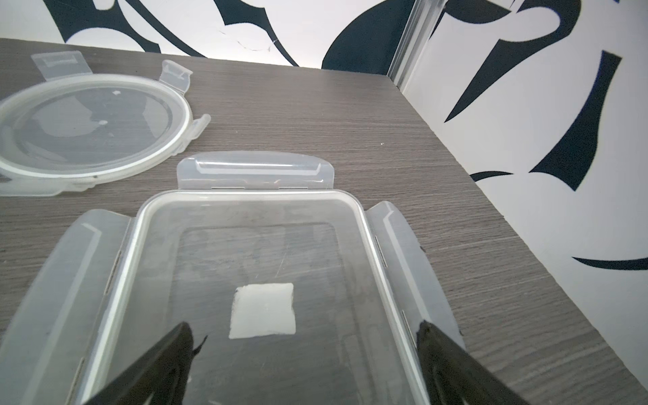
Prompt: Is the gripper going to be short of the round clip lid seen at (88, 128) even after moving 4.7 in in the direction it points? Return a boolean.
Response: True

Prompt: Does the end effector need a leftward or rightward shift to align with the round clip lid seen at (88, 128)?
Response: left

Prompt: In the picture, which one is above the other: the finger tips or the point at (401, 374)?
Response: The finger tips

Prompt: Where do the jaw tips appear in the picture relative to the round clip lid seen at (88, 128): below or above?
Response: Below

